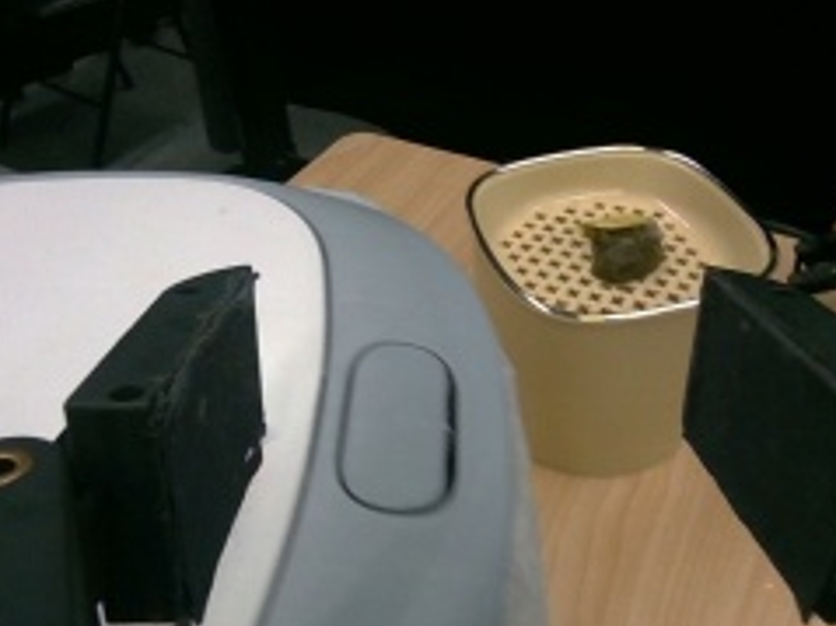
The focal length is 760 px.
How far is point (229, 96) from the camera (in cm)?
170.2
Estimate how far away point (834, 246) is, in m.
0.463
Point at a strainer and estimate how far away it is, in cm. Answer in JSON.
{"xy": [596, 333], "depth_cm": 34.8}
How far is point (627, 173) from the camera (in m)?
0.444
